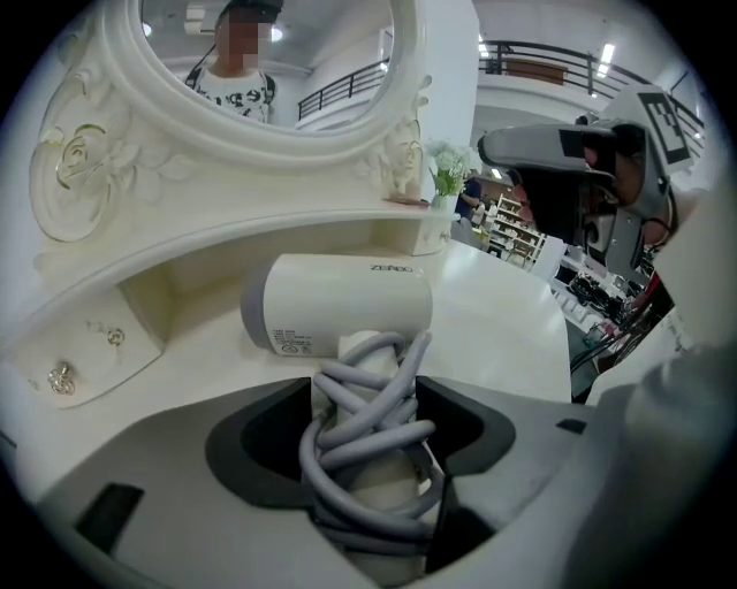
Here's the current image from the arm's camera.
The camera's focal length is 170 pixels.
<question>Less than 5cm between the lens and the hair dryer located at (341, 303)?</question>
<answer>no</answer>
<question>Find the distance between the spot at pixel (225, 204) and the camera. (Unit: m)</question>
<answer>about 0.162m</answer>
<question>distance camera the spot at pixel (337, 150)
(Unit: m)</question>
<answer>about 0.218m</answer>
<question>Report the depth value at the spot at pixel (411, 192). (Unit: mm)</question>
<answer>about 354mm</answer>
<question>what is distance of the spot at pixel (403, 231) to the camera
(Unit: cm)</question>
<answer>about 32.6cm</answer>
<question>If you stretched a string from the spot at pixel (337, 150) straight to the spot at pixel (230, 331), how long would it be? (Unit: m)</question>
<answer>about 0.280m</answer>
